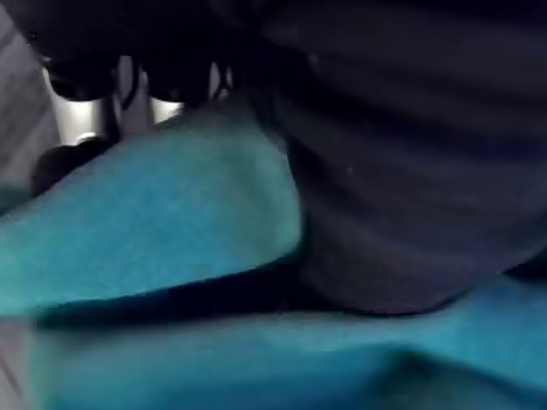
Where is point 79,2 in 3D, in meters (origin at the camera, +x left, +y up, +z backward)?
(0.039, 0.041, -0.085)

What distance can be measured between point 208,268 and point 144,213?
15 mm

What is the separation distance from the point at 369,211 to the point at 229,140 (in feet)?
0.085

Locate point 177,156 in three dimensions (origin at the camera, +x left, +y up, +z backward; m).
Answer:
(0.016, 0.008, -0.070)

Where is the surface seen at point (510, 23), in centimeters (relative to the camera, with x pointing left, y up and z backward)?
(-2.4, 1.8, -4.8)

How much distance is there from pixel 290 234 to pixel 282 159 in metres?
0.012

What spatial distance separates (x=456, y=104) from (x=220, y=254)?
4.0cm

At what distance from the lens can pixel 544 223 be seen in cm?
6.6

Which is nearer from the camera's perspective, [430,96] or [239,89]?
[430,96]

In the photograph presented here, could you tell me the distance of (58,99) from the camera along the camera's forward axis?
0.121m

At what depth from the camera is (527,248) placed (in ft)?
0.222

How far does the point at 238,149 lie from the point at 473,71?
3.4cm

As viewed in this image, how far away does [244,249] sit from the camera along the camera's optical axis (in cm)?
7.0

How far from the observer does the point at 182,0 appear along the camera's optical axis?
8.2cm

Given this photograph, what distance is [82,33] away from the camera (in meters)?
0.094

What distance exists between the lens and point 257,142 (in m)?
0.071

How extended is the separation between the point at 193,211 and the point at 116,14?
0.048 metres

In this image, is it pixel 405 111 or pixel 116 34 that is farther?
pixel 116 34

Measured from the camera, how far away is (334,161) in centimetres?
6.3

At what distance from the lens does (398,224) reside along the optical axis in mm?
66
